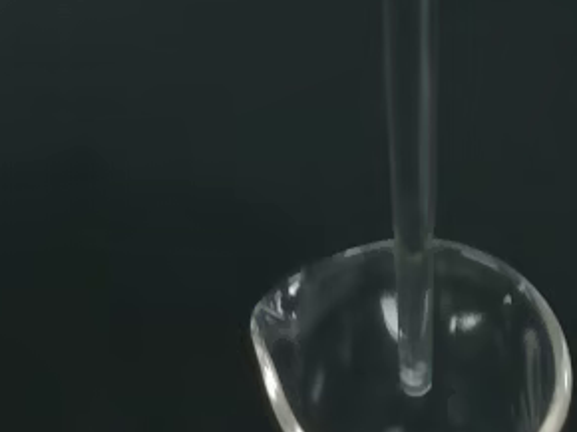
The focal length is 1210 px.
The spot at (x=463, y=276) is 90 mm above the table.
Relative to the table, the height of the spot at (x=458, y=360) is 62 mm.
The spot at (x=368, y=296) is 83 mm above the table.
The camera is 333 mm above the table.
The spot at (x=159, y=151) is 0 mm above the table.
